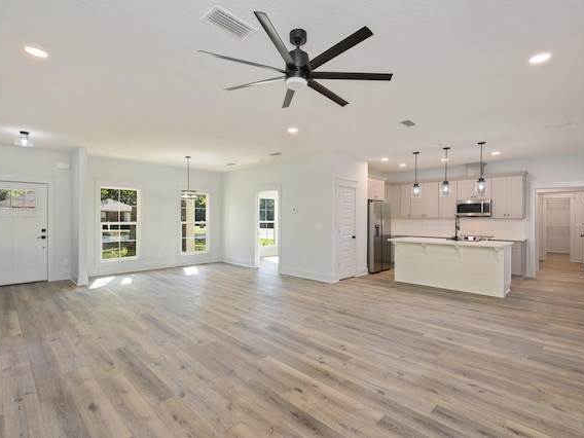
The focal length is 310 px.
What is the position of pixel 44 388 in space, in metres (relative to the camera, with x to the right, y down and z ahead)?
(-2.02, 1.38, 2.56)

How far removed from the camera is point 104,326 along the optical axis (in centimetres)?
395

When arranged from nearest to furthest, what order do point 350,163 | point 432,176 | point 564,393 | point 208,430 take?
point 208,430 < point 564,393 < point 350,163 < point 432,176

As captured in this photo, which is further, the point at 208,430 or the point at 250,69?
the point at 250,69

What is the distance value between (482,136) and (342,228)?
3104 mm

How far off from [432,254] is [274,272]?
3.65m

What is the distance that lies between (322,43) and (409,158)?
5302mm

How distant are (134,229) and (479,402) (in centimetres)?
792

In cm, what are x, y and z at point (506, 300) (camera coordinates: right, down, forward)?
(354, 135, 501)

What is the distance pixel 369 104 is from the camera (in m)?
3.73

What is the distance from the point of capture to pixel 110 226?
757 cm

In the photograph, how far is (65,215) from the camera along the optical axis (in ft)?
22.6

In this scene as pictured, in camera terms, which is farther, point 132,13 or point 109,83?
point 109,83

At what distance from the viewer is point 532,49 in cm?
247

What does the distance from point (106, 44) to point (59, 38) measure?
1.08 feet

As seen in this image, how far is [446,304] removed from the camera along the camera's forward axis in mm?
4821

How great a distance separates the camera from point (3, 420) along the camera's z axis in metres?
2.16

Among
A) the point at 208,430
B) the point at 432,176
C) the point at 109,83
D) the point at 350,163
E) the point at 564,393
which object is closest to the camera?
the point at 208,430

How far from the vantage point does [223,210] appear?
9.56m

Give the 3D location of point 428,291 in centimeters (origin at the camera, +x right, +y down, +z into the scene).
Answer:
(255, 135, 570)

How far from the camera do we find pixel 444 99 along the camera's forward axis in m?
3.56

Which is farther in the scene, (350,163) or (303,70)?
(350,163)

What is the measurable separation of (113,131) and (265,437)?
495 centimetres
